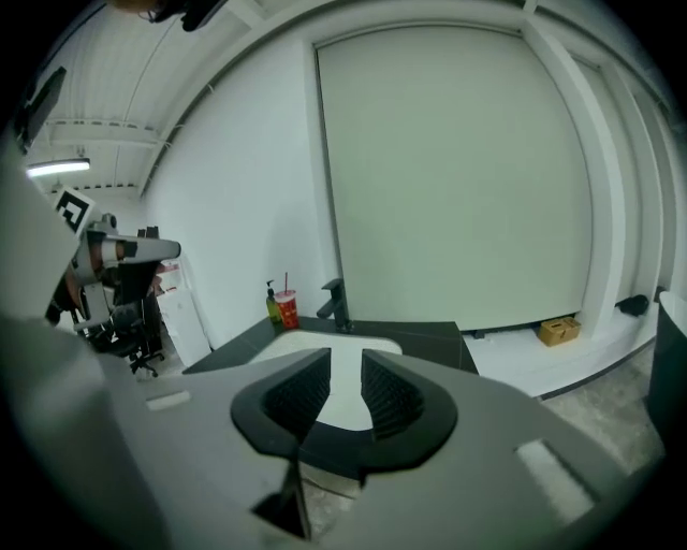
A string stretched from the point at 248,306 to the point at 477,162 would measure 147cm.
For the point at 383,304 versus the point at 411,323, the deeper object is the point at 383,304.
The straight-line distance between the point at 411,323 and the point at 383,304 is 27cm.
